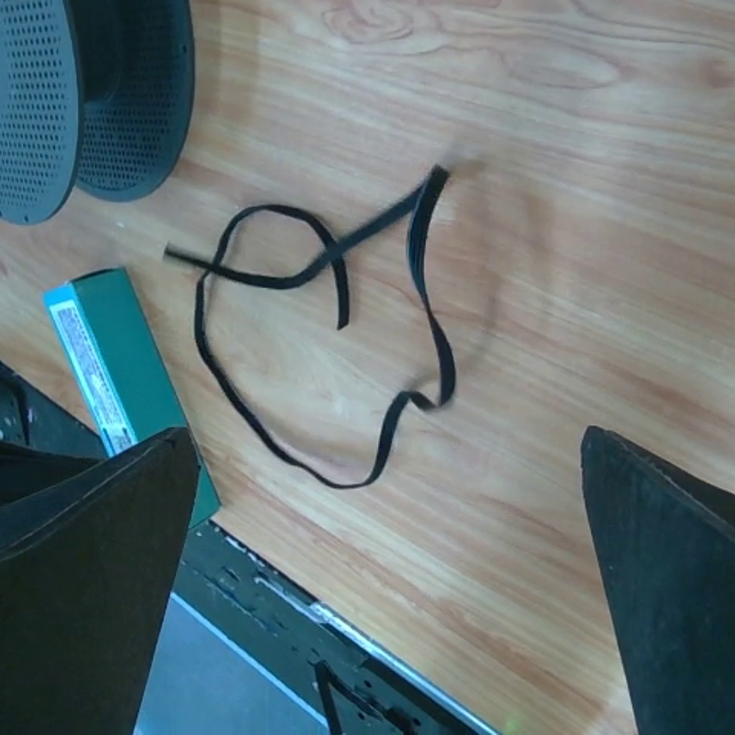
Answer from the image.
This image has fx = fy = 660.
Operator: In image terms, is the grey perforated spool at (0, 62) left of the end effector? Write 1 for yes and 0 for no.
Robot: 1
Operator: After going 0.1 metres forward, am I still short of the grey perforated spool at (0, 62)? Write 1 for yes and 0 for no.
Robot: 1
